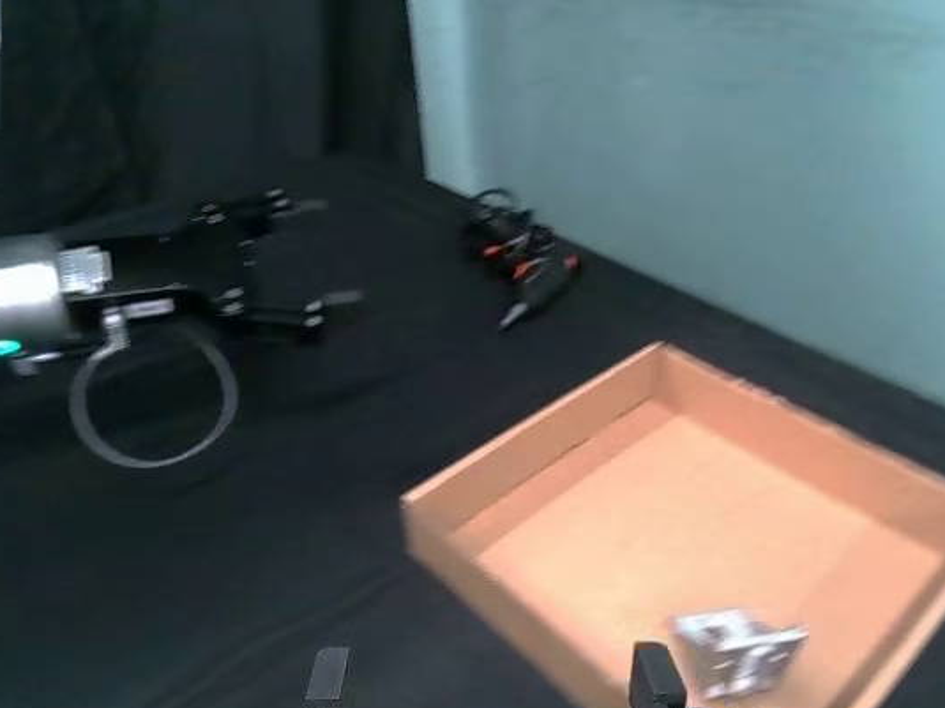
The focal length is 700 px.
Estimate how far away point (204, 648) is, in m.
0.322
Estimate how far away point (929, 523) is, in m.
0.348
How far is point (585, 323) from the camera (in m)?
0.531
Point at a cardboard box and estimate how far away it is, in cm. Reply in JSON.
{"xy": [666, 489], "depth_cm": 39.2}
